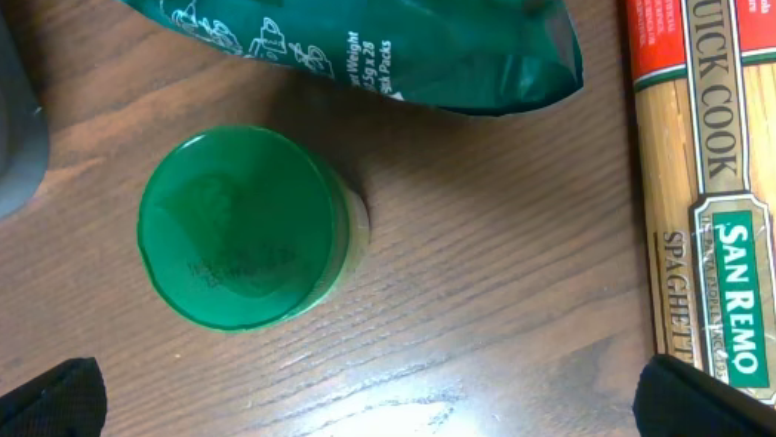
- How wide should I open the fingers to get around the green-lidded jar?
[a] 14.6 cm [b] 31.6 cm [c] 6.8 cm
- c
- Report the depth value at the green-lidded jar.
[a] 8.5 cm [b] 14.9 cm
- b
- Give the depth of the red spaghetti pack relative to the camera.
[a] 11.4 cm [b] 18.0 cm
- b
